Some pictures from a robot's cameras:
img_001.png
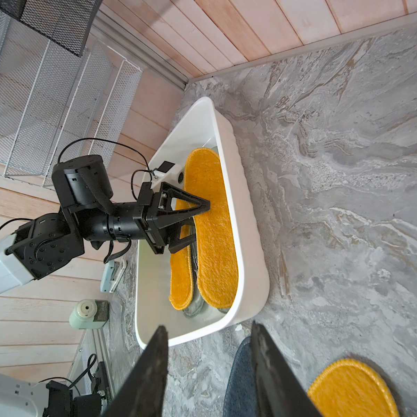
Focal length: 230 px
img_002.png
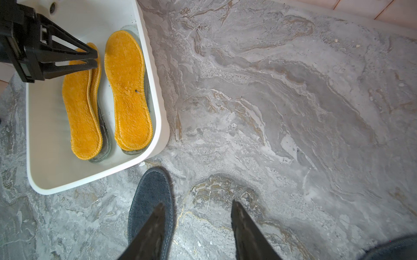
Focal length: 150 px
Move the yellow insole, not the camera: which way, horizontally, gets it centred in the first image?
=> left
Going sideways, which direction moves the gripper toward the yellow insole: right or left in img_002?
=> left
